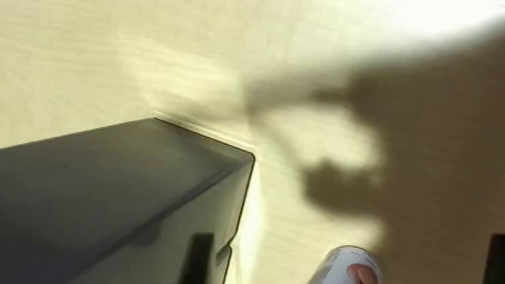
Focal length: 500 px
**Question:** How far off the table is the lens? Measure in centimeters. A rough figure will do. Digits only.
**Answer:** 42

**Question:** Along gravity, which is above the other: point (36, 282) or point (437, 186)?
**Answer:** point (36, 282)

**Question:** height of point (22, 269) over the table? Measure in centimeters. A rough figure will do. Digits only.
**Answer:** 28

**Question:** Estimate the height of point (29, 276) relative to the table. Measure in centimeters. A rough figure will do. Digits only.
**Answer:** 28

